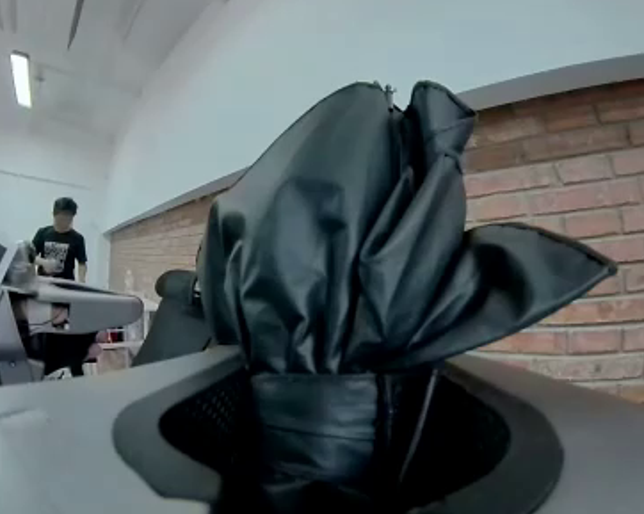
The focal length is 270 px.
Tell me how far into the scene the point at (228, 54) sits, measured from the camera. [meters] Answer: 1.067 meters
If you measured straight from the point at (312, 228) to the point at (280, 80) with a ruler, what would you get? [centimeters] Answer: 91.8 centimeters
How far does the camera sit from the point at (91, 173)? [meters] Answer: 3.289 meters
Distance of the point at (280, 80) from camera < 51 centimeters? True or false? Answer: False
